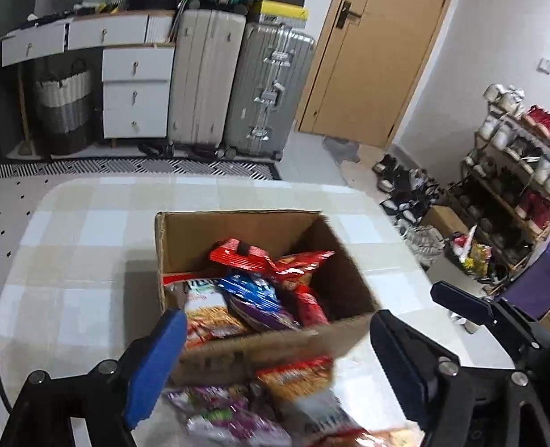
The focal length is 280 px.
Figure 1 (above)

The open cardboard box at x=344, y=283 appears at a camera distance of 317 millimetres.
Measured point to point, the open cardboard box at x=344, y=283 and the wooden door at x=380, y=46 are 2794 millimetres apart.
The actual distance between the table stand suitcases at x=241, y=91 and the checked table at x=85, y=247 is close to 1488 millimetres.
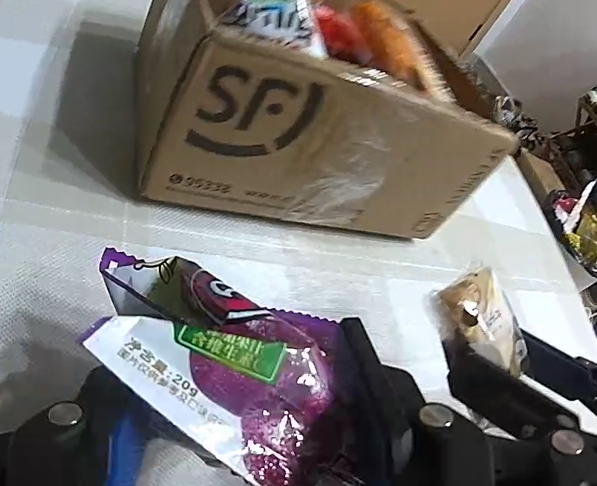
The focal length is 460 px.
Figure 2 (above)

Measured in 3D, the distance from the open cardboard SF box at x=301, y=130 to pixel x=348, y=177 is 47 millimetres.
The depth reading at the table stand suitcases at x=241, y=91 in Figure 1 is 1572 millimetres.
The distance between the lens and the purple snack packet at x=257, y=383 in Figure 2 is 95 millimetres.
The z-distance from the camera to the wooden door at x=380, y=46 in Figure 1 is 2174 millimetres.
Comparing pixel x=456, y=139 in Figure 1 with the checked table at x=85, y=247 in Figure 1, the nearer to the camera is the checked table at x=85, y=247 in Figure 1.
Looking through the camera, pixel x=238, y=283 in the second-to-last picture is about 314 millimetres away.
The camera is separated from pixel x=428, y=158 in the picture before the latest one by 2645 millimetres.
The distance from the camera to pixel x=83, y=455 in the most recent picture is 68 millimetres.
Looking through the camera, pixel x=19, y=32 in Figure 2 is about 256 millimetres away.
